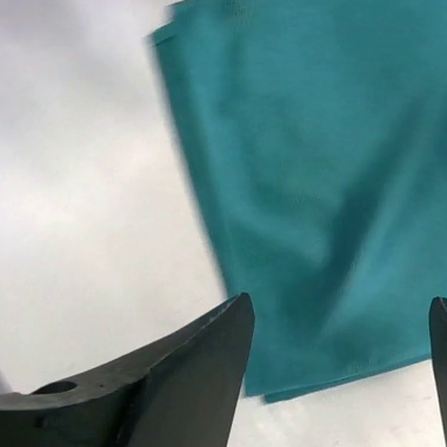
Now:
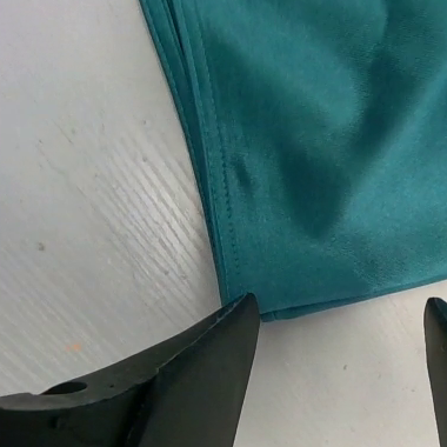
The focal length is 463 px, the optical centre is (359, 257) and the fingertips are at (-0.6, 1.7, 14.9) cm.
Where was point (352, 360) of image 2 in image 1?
[341, 437]
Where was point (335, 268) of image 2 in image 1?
[324, 358]
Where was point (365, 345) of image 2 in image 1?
[351, 421]
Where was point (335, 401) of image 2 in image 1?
out of view
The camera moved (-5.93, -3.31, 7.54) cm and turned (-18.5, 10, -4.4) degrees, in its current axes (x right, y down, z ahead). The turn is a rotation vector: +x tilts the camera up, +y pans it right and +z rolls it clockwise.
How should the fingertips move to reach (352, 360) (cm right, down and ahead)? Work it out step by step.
Match in image 1: (341, 437)
Lens distortion: small
Corrected for the turn = (341, 437) rotated by (18.5, -10, 4.4) degrees = (254, 276)
Shift in x = 254 - 352 = -98 px
Pixels from centre = 254 - 359 = -105 px
Depth = (focal length · move right - pixels from centre · move ahead) / shift = (463 · (-5.93) - (-105) · 7.54) / (-98) = (-2745.59 - (-791.7)) / (-98) = -1953.89 / (-98) = 19.9 cm
Right of the camera = (x - centre x) · depth / focal length = (352 - 359) · 19.9 / 463 = -0.3 cm
Down from the camera = (y - centre y) · depth / focal length = (360 - 257) · 19.9 / 463 = 4.4 cm
Offset = (right, down, depth) - fingertips = (-0.3, 4.4, 19.9) - (-0.6, 1.7, 14.9) = (0.3, 2.7, 5.0) cm
Between the fingers? no
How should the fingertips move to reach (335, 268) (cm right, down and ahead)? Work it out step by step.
Match in image 1: (324, 358)
Lens distortion: small
Corrected for the turn = (324, 358) rotated by (18.5, -10, 4.4) degrees = (239, 201)
Shift in x = 239 - 335 = -96 px
Pixels from centre = 239 - 359 = -120 px
Depth = (focal length · move right - pixels from centre · move ahead) / shift = (463 · (-5.93) - (-120) · 7.54) / (-96) = (-2745.59 - (-904.8)) / (-96) = -1840.79 / (-96) = 19.2 cm
Right of the camera = (x - centre x) · depth / focal length = (335 - 359) · 19.2 / 463 = -1.0 cm
Down from the camera = (y - centre y) · depth / focal length = (268 - 257) · 19.2 / 463 = 0.5 cm
Offset = (right, down, depth) - fingertips = (-1.0, 0.5, 19.2) - (-0.6, 1.7, 14.9) = (-0.4, -1.2, 4.3) cm
Between the fingers? no
